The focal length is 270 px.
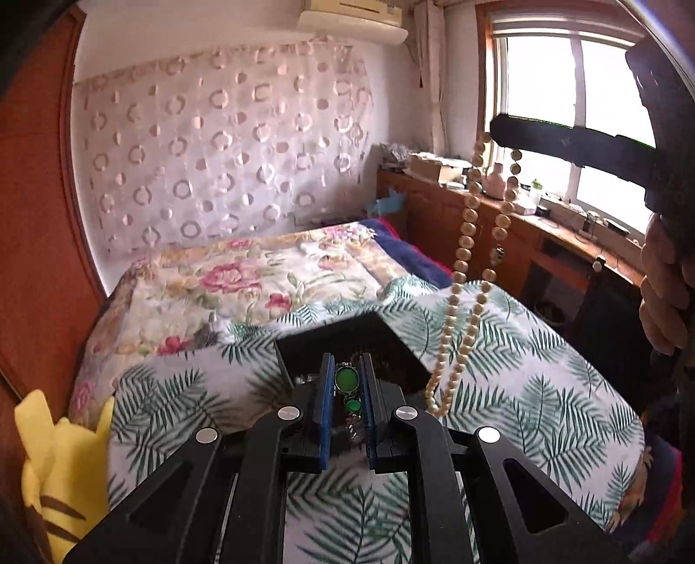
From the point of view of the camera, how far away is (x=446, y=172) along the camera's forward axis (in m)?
1.590

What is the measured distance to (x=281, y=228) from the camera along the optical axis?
81.77 inches

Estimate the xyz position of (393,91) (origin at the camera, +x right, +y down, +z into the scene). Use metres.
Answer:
(0.399, -1.763, 1.786)

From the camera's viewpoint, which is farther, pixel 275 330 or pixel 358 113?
pixel 358 113

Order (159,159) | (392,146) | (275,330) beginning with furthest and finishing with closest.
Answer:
(392,146) → (159,159) → (275,330)

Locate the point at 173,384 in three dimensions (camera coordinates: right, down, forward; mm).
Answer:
(-224, 115, 277)

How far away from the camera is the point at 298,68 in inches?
55.55

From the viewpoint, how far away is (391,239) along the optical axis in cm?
135.9

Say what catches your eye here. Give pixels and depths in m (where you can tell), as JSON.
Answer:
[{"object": "green-stone earring", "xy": [347, 378], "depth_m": 0.113}, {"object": "wooden counter", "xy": [542, 242], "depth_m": 1.053}, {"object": "floral quilt", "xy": [243, 278], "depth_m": 1.033}, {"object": "open black box", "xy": [347, 335], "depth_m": 0.317}, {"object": "palm-leaf cloth", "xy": [542, 390], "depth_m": 0.276}, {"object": "yellow plush toy", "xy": [56, 468]}]

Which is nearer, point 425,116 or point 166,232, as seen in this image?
point 166,232

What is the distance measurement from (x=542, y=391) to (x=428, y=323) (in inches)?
8.13

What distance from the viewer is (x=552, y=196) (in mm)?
1257

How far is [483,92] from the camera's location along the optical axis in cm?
134.6

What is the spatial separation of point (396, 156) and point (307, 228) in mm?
956

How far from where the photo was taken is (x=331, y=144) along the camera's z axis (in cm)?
185.4

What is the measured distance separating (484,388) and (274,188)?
198.5 cm

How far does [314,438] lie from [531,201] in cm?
173.5

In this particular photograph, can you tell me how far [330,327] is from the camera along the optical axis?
30.3 centimetres
